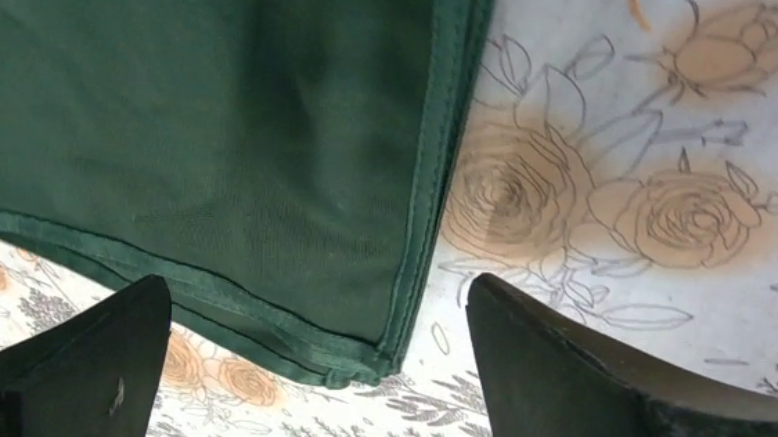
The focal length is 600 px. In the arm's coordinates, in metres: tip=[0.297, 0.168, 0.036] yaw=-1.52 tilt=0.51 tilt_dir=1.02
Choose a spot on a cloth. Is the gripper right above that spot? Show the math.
Cloth: at (137, 68)
Going straight down, the gripper lands at: (358, 229)
Gap right in the image ≈ -0.071 m
Gap up in the image ≈ 0.037 m
Image right, in the arm's axes = (cos(yaw), sin(yaw)) = (cos(-1.52), sin(-1.52)) = (0.051, -0.999)
Image up, in the arm's axes = (-sin(yaw), cos(yaw)) = (0.999, 0.051)
Move = gap right × image right + gap up × image up = -0.071 × (0.051, -0.999) + 0.037 × (0.999, 0.051) = (0.033, 0.073) m
Target = tip + move = (0.297, 0.168) + (0.033, 0.073) = (0.330, 0.241) m
Length of the move = √(0.033² + 0.073²) = 0.080 m
Lined up (within 0.02 m)? 0.080 ≥ 0.02, so no
